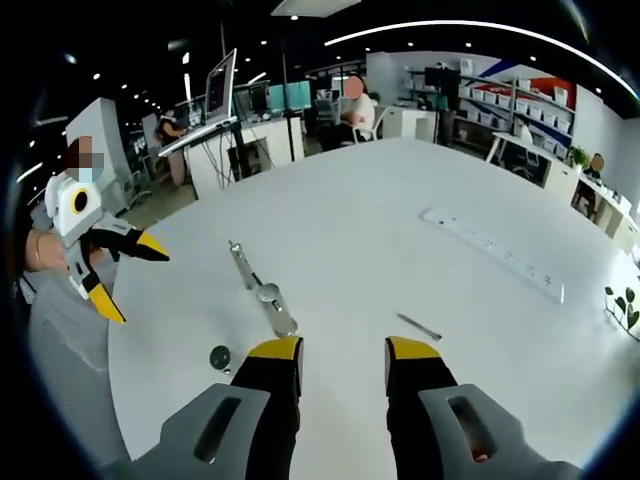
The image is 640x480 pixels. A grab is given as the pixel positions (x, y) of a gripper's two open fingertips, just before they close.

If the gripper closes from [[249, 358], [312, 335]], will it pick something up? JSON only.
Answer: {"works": false, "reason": "finger_hits_object"}

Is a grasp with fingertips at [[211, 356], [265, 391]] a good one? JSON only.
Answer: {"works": true}

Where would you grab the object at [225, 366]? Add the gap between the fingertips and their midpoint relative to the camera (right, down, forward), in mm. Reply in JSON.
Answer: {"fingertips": [[224, 388], [250, 351]], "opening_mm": 41, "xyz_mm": [-76, 100, 137]}

